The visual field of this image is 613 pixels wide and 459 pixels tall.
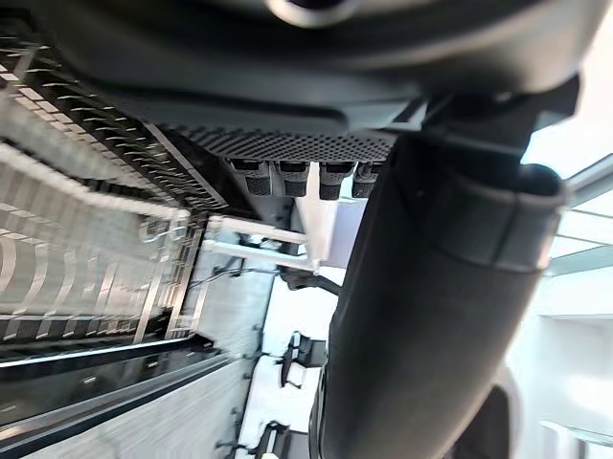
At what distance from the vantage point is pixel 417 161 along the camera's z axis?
0.05 metres

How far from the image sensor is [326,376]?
0.08 meters

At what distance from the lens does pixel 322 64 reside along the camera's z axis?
0.04 m

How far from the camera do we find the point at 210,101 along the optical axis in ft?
0.15

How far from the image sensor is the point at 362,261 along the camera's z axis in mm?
63

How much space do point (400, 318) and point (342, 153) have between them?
0.05 m

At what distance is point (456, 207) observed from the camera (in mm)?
47

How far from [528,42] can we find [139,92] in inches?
2.28

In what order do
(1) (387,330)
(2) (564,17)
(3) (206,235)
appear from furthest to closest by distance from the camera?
(3) (206,235), (1) (387,330), (2) (564,17)

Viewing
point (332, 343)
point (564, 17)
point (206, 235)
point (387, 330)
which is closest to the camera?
point (564, 17)

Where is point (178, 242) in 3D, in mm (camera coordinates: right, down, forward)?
(-325, -2, 655)

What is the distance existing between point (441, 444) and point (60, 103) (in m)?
0.48

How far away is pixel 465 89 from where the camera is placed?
0.04 meters

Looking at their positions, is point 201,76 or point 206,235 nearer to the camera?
point 201,76

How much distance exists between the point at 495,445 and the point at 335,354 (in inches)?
1.73

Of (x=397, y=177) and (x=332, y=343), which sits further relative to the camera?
(x=332, y=343)

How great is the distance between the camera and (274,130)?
5.7 centimetres

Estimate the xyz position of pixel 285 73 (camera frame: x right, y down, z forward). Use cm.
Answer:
(-0.5, -2.5, 4.1)

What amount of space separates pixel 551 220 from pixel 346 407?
58mm

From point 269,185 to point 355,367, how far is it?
0.357 feet

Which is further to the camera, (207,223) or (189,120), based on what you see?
(207,223)

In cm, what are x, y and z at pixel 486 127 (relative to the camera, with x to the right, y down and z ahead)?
(2.6, -1.8, 4.5)

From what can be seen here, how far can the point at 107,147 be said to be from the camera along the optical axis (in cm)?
42.4
